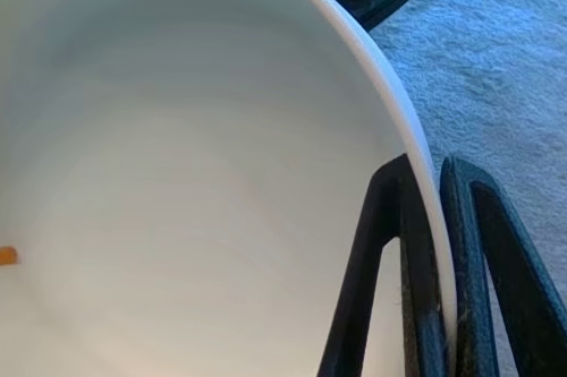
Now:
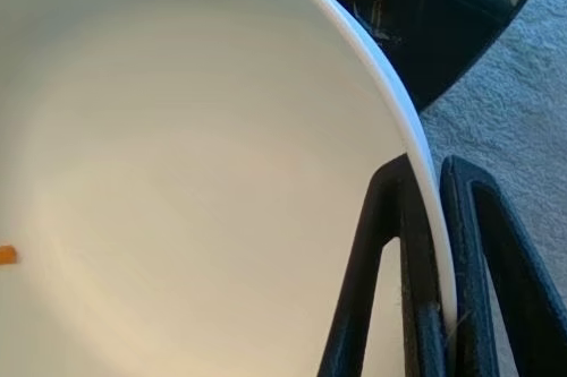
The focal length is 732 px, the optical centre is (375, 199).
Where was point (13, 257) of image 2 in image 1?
moved
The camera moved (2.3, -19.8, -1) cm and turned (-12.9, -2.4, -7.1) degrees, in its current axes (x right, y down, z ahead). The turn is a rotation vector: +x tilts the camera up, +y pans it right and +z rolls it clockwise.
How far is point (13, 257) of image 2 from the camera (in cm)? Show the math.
Same point in image 1: it moved, so can't triangulate
Estimated depth: about 17.5 cm
